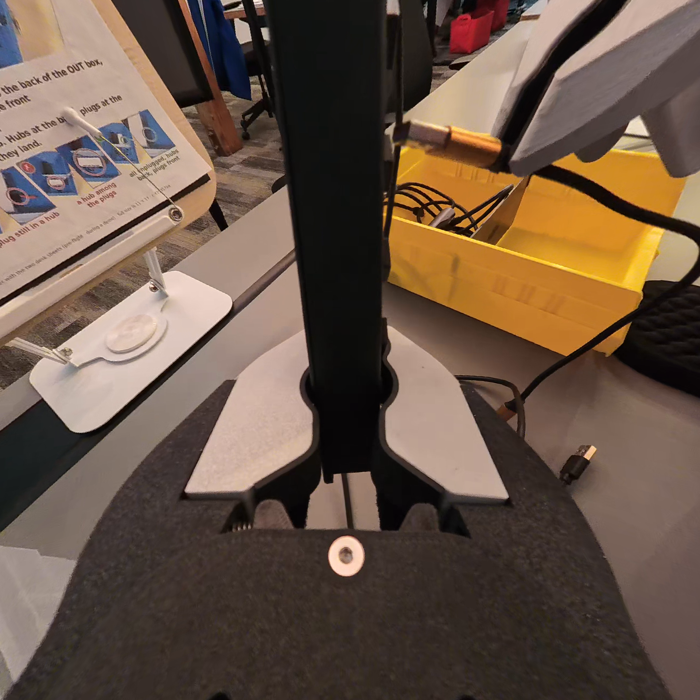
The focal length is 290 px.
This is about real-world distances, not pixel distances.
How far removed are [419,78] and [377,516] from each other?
5.170 ft

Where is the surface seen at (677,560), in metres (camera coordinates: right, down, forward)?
(0.219, 0.140, 0.196)

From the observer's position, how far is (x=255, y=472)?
0.07 metres

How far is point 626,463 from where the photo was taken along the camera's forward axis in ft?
0.76

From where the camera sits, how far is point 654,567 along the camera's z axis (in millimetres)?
196

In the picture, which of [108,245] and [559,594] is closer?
[559,594]

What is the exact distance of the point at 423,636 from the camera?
41 mm

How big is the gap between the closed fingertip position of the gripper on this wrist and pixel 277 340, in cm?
22.7

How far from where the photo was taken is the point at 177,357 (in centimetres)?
35.2

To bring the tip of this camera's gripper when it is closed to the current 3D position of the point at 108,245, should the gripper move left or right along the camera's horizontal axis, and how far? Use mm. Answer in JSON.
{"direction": "left", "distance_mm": 205}

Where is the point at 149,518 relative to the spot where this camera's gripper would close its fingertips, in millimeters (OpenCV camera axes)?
(-38, 41, -87)

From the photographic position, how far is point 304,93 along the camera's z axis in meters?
0.06

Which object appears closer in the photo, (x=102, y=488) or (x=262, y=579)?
(x=262, y=579)

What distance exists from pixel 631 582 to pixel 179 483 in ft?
0.93

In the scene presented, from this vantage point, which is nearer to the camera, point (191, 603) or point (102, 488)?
point (191, 603)

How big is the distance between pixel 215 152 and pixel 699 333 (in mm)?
3331

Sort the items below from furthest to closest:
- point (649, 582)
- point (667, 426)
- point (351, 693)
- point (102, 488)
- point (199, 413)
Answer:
point (102, 488)
point (667, 426)
point (649, 582)
point (199, 413)
point (351, 693)

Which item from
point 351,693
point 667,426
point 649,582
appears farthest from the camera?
point 667,426

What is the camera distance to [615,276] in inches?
13.29

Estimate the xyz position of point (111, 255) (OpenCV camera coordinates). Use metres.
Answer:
(-0.200, -0.079, 0.246)

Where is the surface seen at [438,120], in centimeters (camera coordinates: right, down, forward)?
(22.4, -58.4, 74.6)

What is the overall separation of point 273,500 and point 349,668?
29 mm

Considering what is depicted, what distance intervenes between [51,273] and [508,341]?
0.41m

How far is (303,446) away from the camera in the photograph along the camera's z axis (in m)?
0.07

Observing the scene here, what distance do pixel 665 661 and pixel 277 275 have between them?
0.48m

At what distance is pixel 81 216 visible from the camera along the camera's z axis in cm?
23.9

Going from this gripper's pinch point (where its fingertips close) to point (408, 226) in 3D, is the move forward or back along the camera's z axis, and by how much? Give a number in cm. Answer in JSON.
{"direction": "forward", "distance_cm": 14.5}
